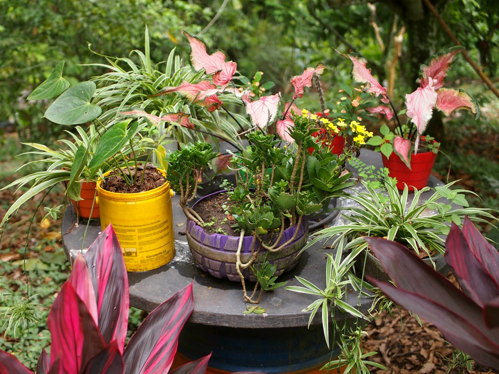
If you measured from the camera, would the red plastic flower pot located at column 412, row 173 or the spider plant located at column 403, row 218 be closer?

spider plant

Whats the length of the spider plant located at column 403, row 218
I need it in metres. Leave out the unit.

0.44

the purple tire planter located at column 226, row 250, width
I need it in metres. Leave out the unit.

0.26

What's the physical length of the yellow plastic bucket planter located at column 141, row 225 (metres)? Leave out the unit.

0.27

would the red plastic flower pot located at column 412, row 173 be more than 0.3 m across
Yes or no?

no

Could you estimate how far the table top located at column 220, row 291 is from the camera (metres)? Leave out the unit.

1.64

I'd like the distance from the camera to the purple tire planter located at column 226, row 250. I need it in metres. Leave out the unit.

1.59

